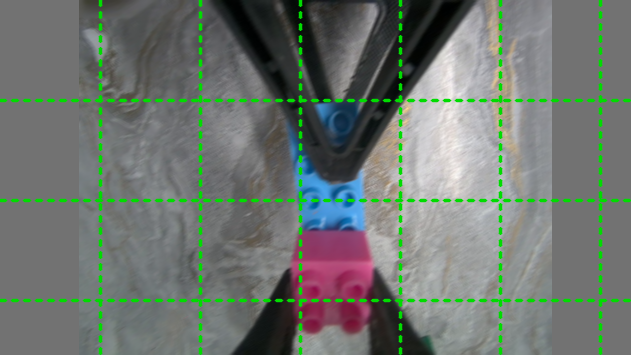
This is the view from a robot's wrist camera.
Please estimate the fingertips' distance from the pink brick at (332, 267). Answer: about 0.9 in
